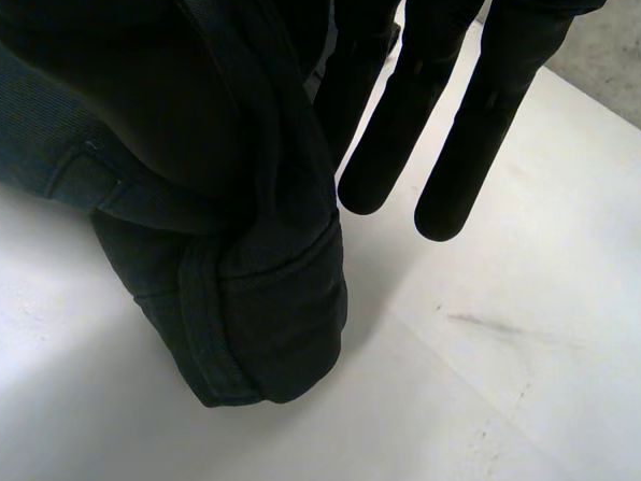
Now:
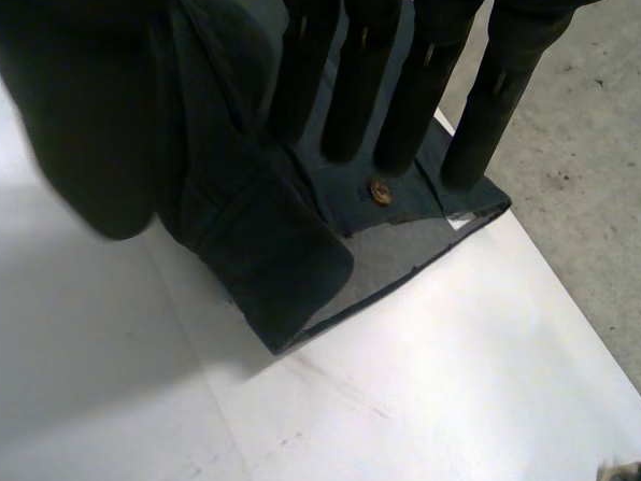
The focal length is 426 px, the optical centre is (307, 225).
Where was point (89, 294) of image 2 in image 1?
[356, 339]
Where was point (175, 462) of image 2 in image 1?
[466, 432]
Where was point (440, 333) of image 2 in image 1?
[587, 257]
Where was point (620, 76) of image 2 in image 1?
out of view
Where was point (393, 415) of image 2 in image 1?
[585, 344]
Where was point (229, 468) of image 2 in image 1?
[499, 425]
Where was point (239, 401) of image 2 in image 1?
[480, 376]
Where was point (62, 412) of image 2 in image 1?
[390, 424]
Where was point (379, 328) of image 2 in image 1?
[540, 276]
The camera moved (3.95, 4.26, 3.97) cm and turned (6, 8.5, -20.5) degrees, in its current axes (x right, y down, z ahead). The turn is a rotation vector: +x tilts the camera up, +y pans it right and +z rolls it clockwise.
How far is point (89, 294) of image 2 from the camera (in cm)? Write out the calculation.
Match in image 1: (356, 339)
Lens distortion: small
With the camera's turn undone = (356, 339) rotated by (-6, -8.5, 20.5) degrees = (242, 387)
Disparity in x = 242 - 89 = 153 px
Pixels from centre = 242 - 307 = -65 px
Depth = (focal length × move right - pixels from centre × move ahead) / disparity = (426 × 3.95 - (-65) × 3.97) / 153 = (1682.7 - (-258.05)) / 153 = 1940.75 / 153 = 12.7 cm
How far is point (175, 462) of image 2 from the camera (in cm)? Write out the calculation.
Match in image 1: (466, 432)
Lens distortion: small
With the camera's turn undone = (466, 432) rotated by (-6, -8.5, 20.5) degrees = (315, 516)
Disparity in x = 315 - 175 = 140 px
Pixels from centre = 315 - 307 = 8 px
Depth = (focal length × move right - pixels from centre × move ahead) / disparity = (426 × 3.95 - 8 × 3.97) / 140 = (1682.7 - 31.76) / 140 = 1650.94 / 140 = 11.8 cm
